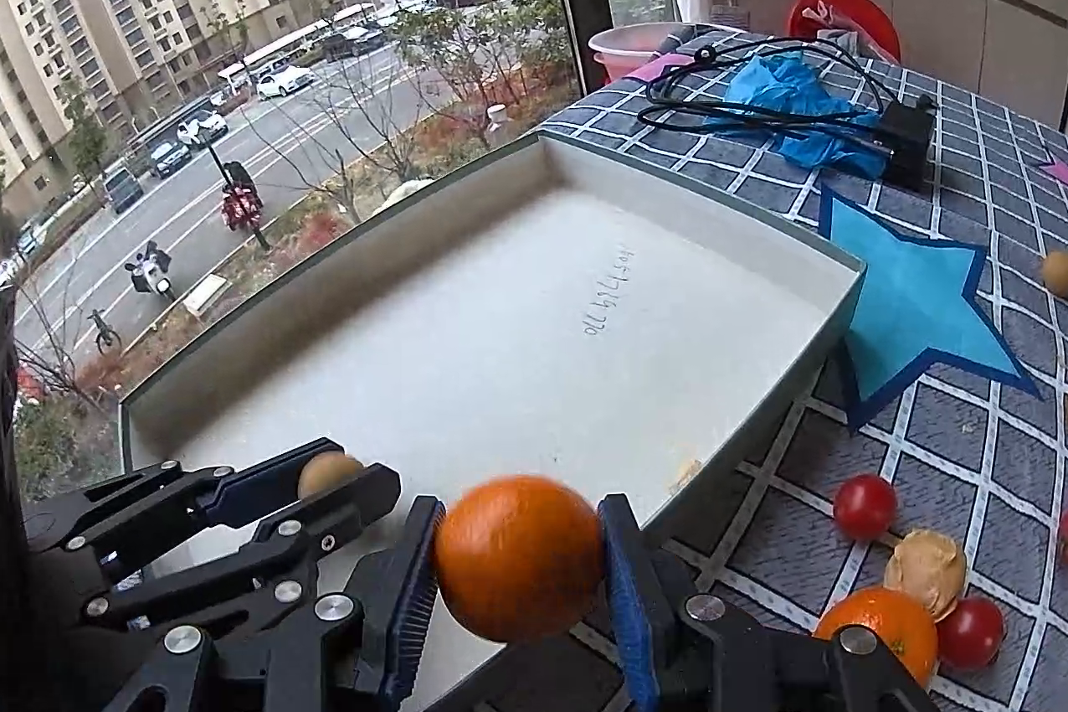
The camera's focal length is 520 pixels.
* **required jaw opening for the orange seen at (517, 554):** 0.034 m
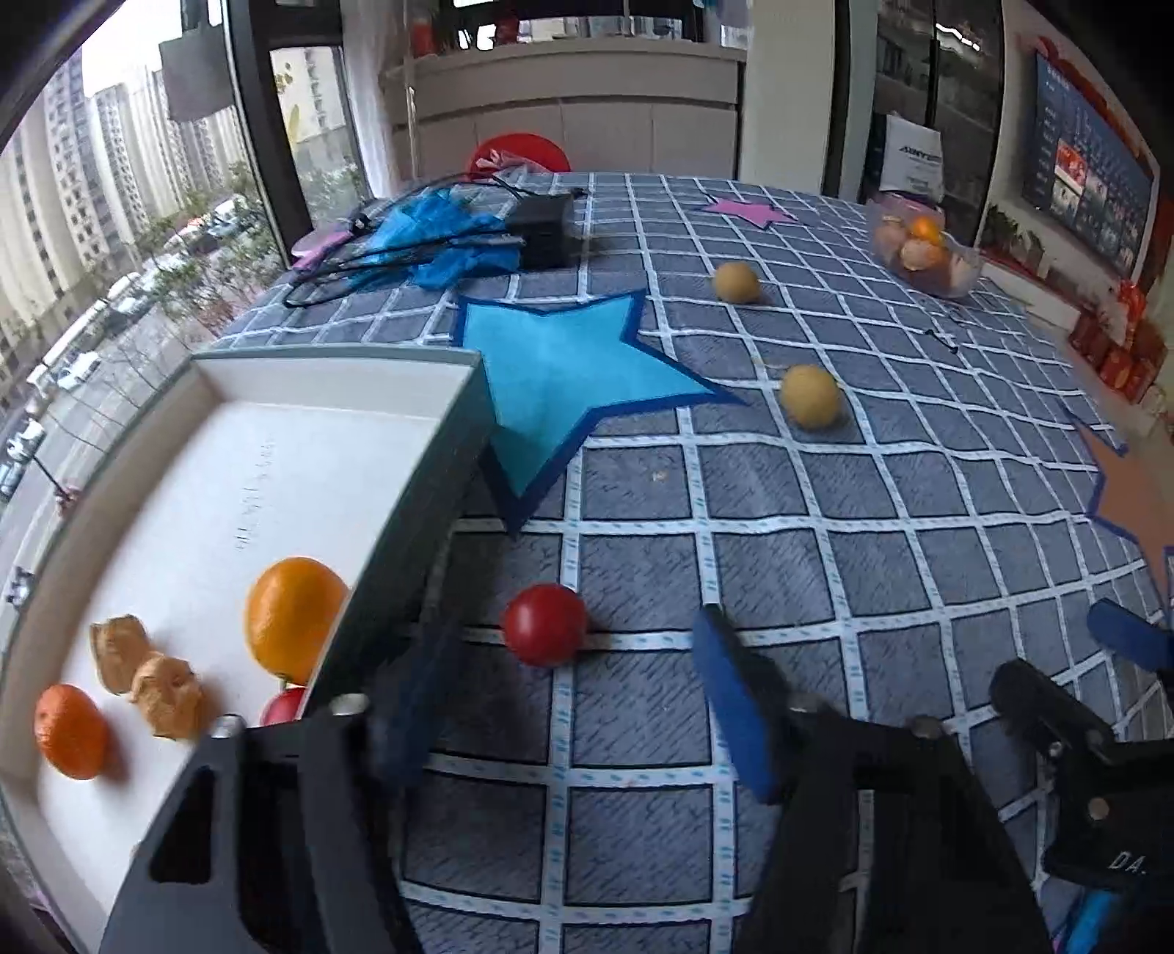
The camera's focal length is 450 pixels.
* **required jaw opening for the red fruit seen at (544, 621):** 0.022 m
